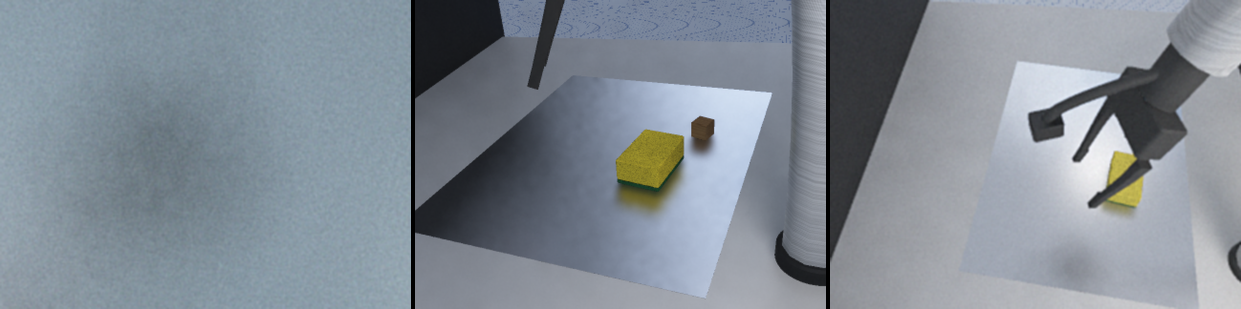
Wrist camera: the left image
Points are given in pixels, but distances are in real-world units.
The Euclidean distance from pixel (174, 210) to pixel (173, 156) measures 21 millimeters.
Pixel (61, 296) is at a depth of 334 millimeters.
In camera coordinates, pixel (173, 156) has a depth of 327 millimeters.
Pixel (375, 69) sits 325 millimeters from the camera.
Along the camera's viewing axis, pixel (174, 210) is 331 millimeters out.
